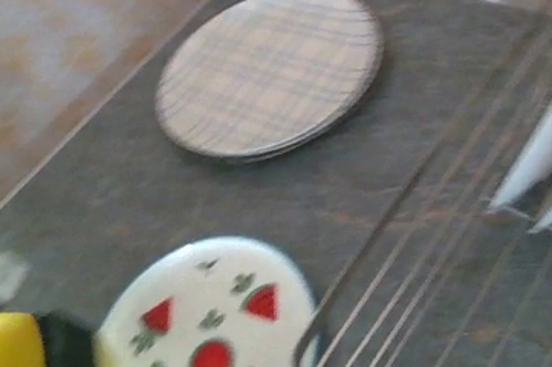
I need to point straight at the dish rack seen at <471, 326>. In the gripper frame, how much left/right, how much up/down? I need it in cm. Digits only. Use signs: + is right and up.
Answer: [11.0, -27.1]
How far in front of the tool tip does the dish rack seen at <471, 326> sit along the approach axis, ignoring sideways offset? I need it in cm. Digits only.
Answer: 27.0
